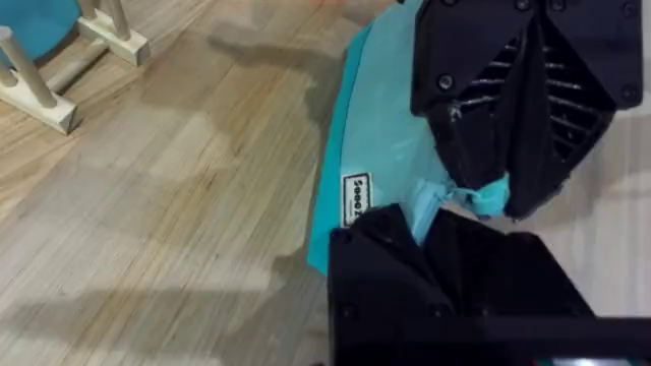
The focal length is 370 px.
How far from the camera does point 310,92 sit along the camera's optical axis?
0.296 meters

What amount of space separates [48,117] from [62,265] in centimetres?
8.7

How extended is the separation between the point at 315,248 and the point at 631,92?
17.1cm

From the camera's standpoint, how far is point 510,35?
150mm

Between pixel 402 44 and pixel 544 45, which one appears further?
pixel 402 44

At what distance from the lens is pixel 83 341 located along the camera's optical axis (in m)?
0.196

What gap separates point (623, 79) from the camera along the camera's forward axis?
0.148m

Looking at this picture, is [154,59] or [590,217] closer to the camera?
[154,59]

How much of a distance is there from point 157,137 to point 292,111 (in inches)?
3.87

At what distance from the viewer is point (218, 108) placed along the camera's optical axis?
0.267 metres

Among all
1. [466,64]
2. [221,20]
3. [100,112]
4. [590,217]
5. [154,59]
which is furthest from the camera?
[590,217]

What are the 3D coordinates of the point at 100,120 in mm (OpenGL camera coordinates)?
(-144, 43, -240)

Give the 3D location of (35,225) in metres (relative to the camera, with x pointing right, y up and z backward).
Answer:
(-0.162, -0.022, -0.208)

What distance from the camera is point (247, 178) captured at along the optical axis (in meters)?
0.255

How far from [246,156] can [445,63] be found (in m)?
0.153

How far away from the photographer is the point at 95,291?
0.205 m

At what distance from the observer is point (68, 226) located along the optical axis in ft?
0.699

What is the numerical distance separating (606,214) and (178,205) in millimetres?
371

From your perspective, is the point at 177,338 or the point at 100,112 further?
the point at 100,112

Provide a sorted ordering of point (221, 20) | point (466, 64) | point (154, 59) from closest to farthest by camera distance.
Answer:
point (466, 64) < point (154, 59) < point (221, 20)

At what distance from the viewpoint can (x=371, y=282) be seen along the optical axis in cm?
13.3

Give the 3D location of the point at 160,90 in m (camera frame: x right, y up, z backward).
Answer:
(-0.114, 0.067, -0.259)

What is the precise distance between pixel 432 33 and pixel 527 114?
53 mm
